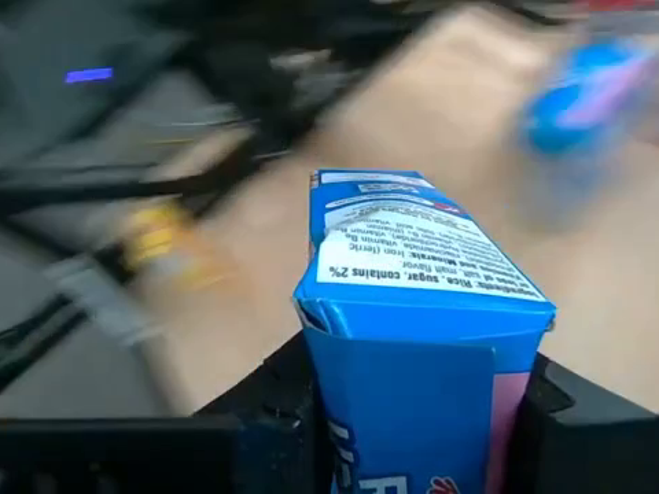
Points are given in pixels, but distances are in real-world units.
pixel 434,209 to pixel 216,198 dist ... 66.5 cm
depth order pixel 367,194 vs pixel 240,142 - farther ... pixel 240,142
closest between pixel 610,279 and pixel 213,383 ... pixel 610,279
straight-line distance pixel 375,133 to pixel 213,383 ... 42.1 cm
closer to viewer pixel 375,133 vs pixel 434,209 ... pixel 434,209
